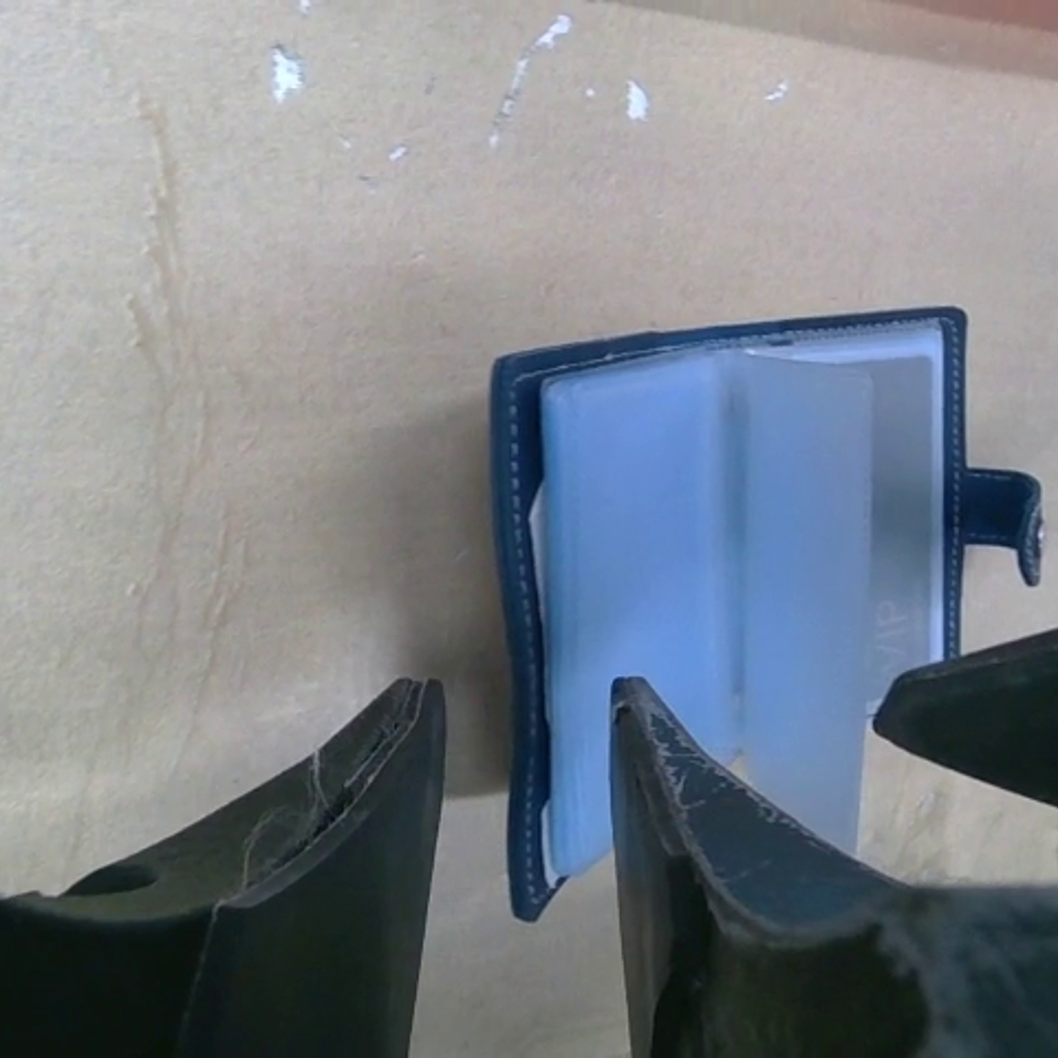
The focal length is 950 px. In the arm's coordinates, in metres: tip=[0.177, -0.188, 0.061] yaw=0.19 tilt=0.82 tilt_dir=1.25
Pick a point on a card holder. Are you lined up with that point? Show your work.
Card holder: pixel (743, 505)
Going straight down, the gripper lands at: (419, 630)
Error right in the picture ≈ 0.056 m
Error up in the picture ≈ 0.026 m
Picture right, in the arm's axes = (cos(yaw), sin(yaw)) = (cos(0.19), sin(0.19)) = (0.982, 0.189)
Picture up, in the arm's axes = (-sin(yaw), cos(yaw)) = (-0.189, 0.982)
Move = error right × picture right + error up × picture up = 0.056 × (0.982, 0.189) + 0.026 × (-0.189, 0.982) = (0.050, 0.036) m
New position = tip + move = (0.177, -0.188) + (0.050, 0.036) = (0.227, -0.152) m
Length of the move = √(0.050² + 0.036²) = 0.062 m
Lined up (within 0.02 m)? 0.062 ≥ 0.02, so no
